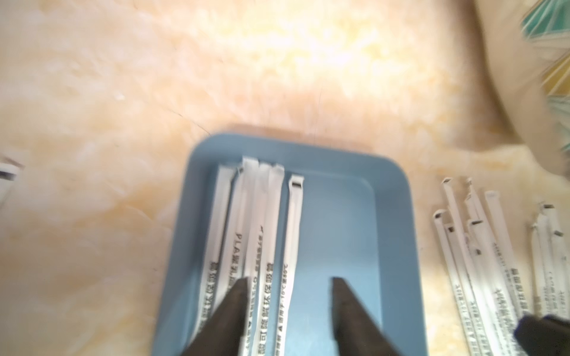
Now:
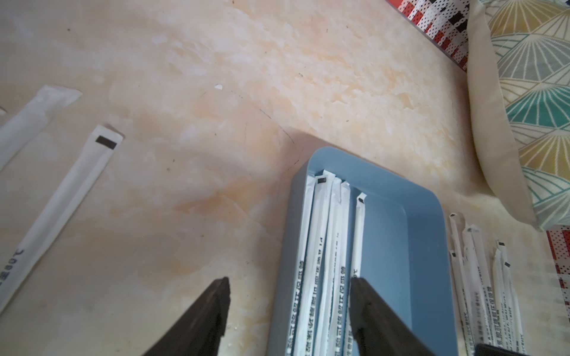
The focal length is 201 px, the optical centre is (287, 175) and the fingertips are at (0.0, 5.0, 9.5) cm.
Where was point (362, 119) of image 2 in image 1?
[306, 89]
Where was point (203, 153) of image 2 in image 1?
[104, 167]
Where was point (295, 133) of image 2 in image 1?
[213, 125]
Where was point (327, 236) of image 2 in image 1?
[249, 232]
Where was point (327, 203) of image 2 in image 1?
[248, 194]
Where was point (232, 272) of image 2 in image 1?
[137, 281]
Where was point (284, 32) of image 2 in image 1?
[197, 19]
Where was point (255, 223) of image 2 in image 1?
[162, 227]
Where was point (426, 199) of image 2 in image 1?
[385, 168]
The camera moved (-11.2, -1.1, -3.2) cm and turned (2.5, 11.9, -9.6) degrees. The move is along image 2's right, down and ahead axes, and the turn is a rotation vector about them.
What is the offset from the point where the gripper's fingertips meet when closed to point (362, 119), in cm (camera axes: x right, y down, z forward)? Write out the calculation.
In image 1: (306, 89)
Lens distortion: small
With the camera's turn undone = (306, 89) rotated by (-2.5, -11.9, 9.6) degrees = (277, 100)
Parallax in x = 277 - 362 = -85 px
Pixels from centre = 277 - 287 = -10 px
Depth = (focal length × move right - pixels from centre × move ahead) / parallax = (201 × (-11.2) - (-10) × (-3.2)) / (-85) = (-2251.2 - 32) / (-85) = -2283.2 / (-85) = 26.9 cm
Right of the camera ≈ 10.1 cm
Down from the camera ≈ -7.0 cm
Offset = (right, down, depth) - fingertips = (10.1, -7.0, 26.9) - (0.0, 5.0, 9.5) = (10.1, -12.0, 17.4) cm
Is that point where the fingertips would close? no
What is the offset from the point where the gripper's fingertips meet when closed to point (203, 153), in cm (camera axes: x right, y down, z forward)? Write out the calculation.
In image 1: (104, 167)
Lens distortion: small
With the camera's turn undone = (104, 167) rotated by (-2.5, -11.9, 9.6) degrees = (14, 133)
Parallax in x = 14 - 203 = -189 px
Pixels from centre = 14 - 287 = -273 px
Depth = (focal length × move right - pixels from centre × move ahead) / parallax = (201 × (-11.2) - (-273) × (-3.2)) / (-189) = (-2251.2 - 873.6) / (-189) = -3124.8 / (-189) = 16.5 cm
Right of the camera = (x - centre x) × depth / focal length = (203 - 287) × 16.5 / 201 = -6.9 cm
Down from the camera = (y - centre y) × depth / focal length = (153 - 175) × 16.5 / 201 = -1.8 cm
Offset = (right, down, depth) - fingertips = (-6.9, -1.8, 16.5) - (0.0, 5.0, 9.5) = (-6.9, -6.8, 7.0) cm
Is that point where the fingertips would close? no
